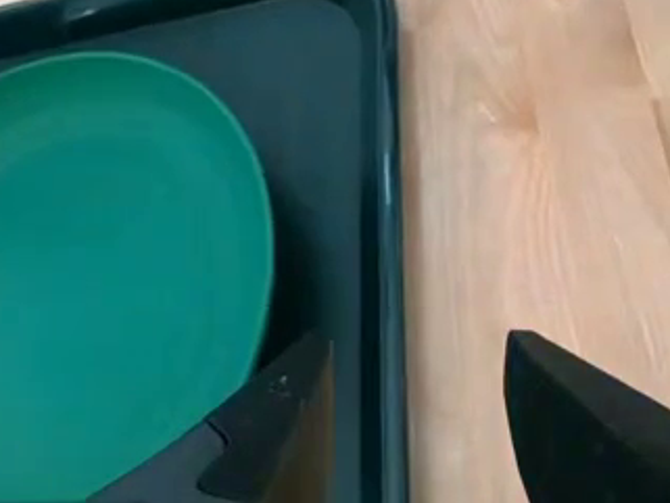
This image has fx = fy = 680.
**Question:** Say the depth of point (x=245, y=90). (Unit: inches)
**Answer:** Approximately 13.6 inches.

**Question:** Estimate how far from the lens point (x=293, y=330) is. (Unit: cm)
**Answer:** Depth: 28.5 centimetres.

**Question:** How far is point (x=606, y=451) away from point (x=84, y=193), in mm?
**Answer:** Close to 316 millimetres.

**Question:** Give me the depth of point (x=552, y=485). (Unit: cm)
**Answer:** It's roughly 8.4 centimetres from the lens.

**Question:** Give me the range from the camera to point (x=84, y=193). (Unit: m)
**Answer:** I'd say 0.342 metres.

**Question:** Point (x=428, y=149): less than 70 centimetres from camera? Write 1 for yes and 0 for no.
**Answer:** 1

